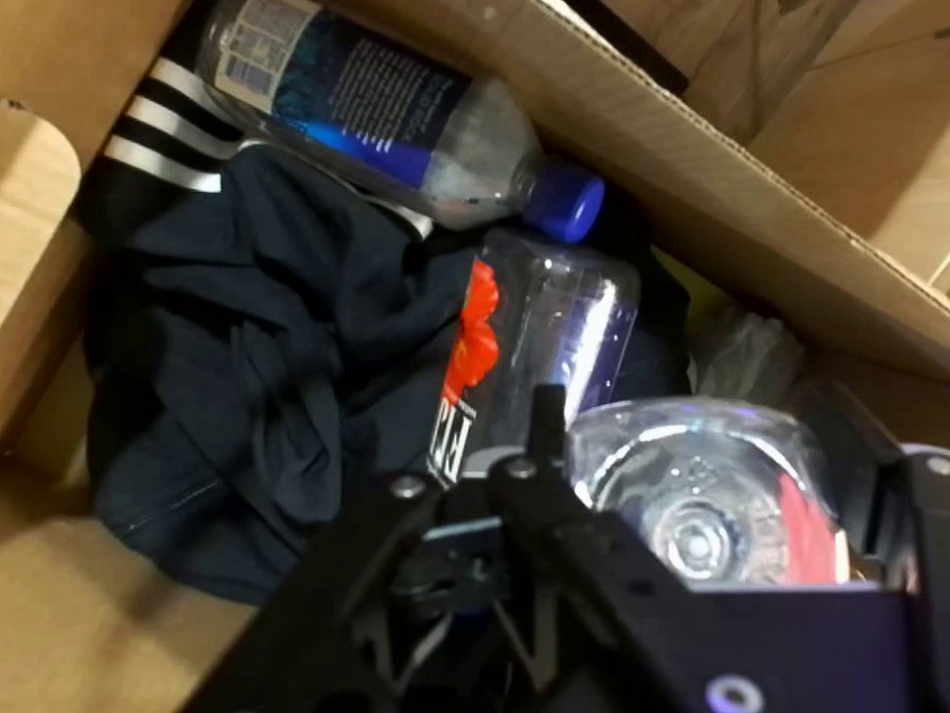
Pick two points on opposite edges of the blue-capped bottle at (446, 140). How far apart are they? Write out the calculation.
Real span ≈ 18.0 cm
Endpoints: (201, 39), (598, 204)
Span in pixels = √((598 - 201)² + (204 - 39)²) = 430 px
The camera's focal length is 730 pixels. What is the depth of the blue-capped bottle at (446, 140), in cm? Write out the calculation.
Distance from the camera = focal length × real span / span in pixels = 730 × 18.0 / 430 = 30.6 cm
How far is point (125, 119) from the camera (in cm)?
30.8
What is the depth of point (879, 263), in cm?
24.3
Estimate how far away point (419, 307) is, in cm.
33.0
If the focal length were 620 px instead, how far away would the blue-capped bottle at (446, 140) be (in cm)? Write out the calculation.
Distance from the camera = focal length × real span / span in pixels = 620 × 18.0 / 430 = 26.0 cm
